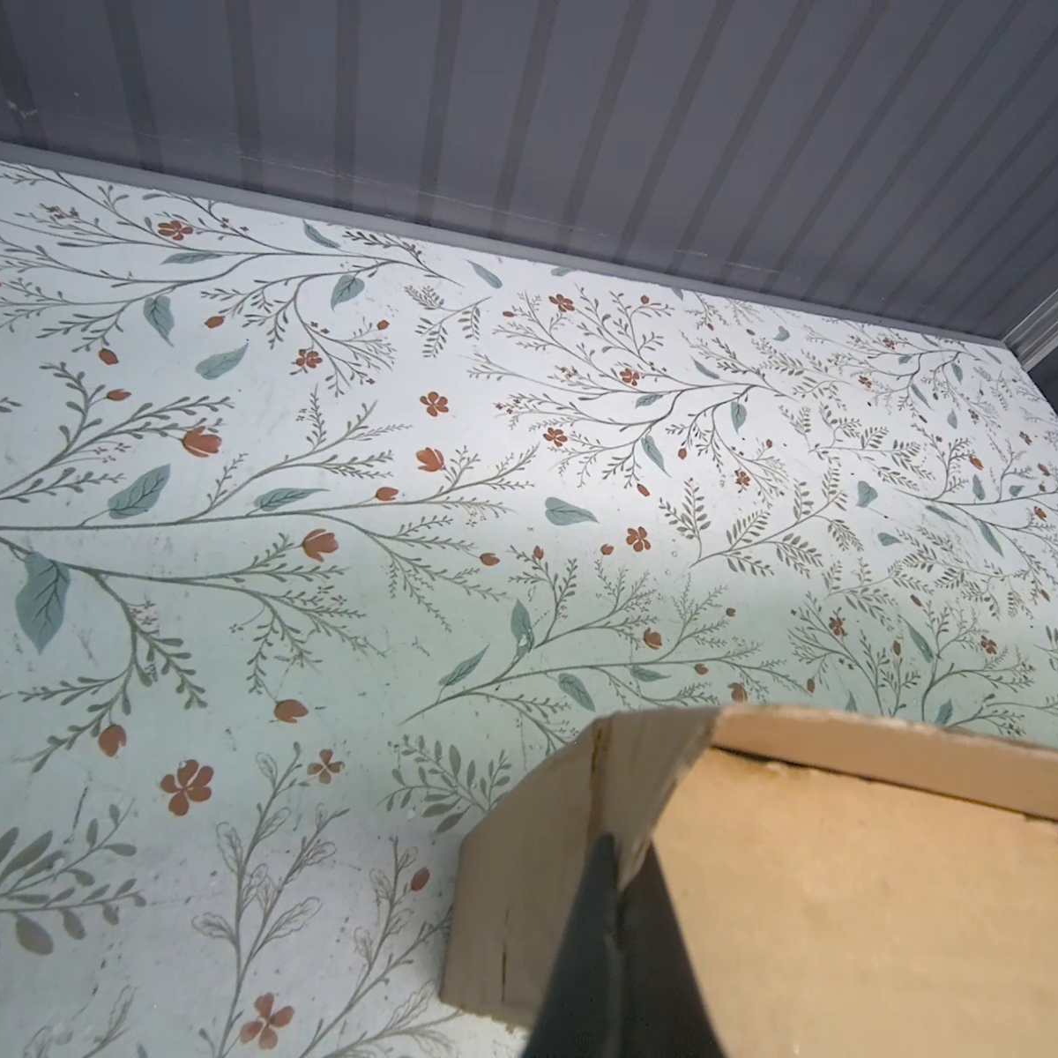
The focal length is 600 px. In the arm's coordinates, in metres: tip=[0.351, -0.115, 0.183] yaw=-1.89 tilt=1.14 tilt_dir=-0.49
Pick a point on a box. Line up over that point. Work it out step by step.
Box: at (931, 890)
Where the gripper would land: (456, 949)
Gap right in the image ≈ 0.076 m
Gap up in the image ≈ 0.002 m
Image right, in the arm's axes = (cos(yaw), sin(yaw)) = (cos(-1.89), sin(-1.89)) = (-0.314, -0.949)
Image up, in the arm's axes = (-sin(yaw), cos(yaw)) = (0.949, -0.314)
Move = gap right × image right + gap up × image up = 0.076 × (-0.314, -0.949) + 0.002 × (0.949, -0.314) = (-0.022, -0.073) m
Goal = tip + move = (0.351, -0.115) + (-0.022, -0.073) = (0.329, -0.188) m
Distance to move = √((-0.022)² + (-0.073)²) = 0.076 m
Lined up already (within 0.02 m)? 0.076 ≥ 0.02, so no
